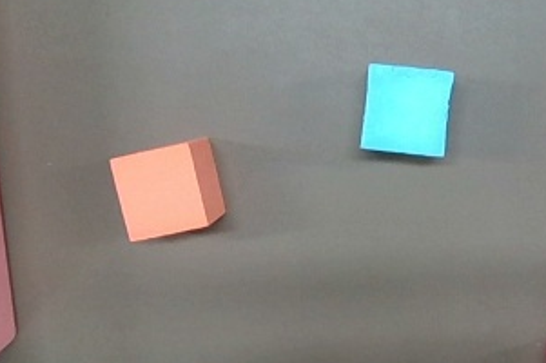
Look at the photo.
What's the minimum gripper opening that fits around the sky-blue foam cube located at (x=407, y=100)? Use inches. 2.3 inches
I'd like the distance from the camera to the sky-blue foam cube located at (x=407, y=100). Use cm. 49.6 centimeters
